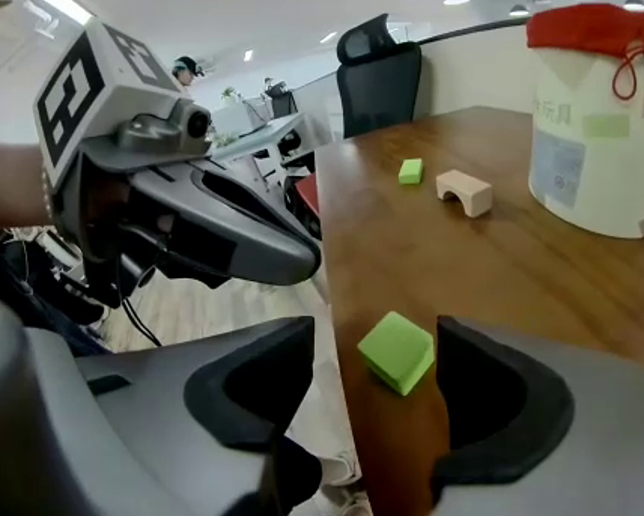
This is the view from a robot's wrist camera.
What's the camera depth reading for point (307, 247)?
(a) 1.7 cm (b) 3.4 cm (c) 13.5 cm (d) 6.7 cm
c
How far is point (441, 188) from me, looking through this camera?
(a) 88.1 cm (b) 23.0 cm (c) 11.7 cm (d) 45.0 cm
b
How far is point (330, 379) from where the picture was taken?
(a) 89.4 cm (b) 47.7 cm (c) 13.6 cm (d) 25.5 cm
a
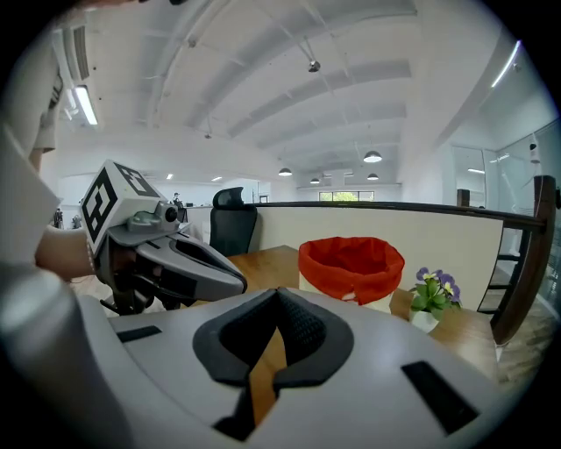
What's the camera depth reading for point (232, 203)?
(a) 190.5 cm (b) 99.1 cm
b
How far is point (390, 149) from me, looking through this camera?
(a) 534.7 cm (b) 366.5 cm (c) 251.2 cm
b
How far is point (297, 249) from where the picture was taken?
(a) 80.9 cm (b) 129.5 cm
a
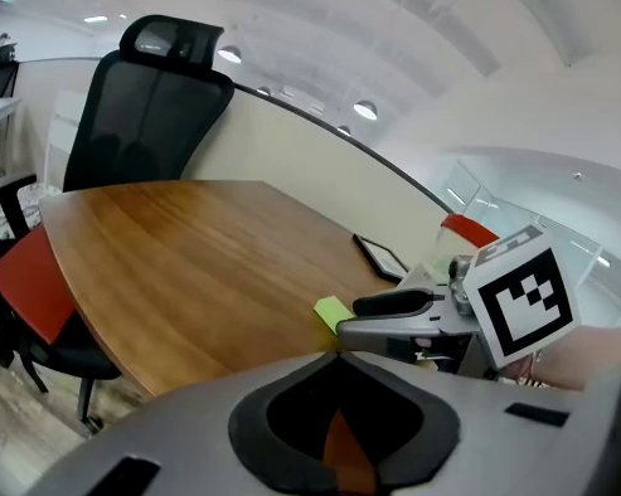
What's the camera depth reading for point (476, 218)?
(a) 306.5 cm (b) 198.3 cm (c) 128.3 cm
a
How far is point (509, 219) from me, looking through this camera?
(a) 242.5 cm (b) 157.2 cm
a
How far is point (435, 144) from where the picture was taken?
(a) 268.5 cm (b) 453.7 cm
a
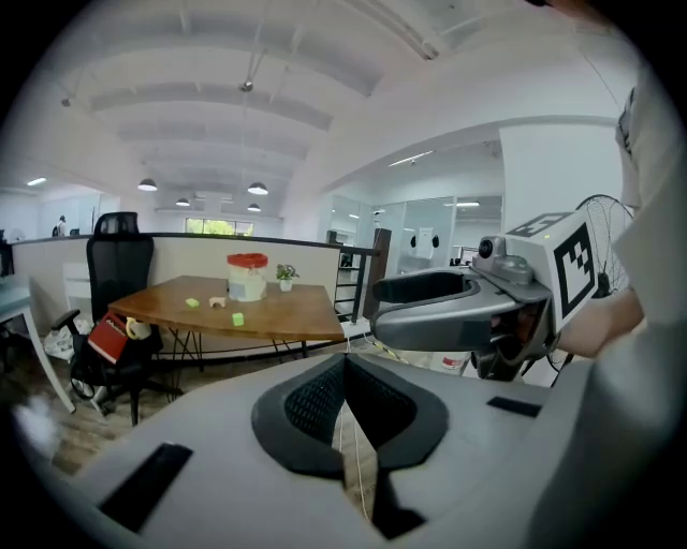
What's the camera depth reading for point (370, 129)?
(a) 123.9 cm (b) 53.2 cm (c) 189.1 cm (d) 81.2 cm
c
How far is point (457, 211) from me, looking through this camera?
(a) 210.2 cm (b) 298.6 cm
b
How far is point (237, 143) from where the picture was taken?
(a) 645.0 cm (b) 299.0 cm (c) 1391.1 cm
b
